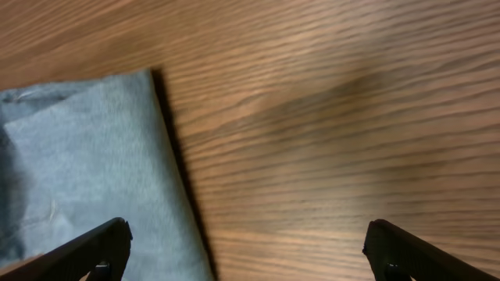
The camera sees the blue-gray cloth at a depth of 24.5 cm.
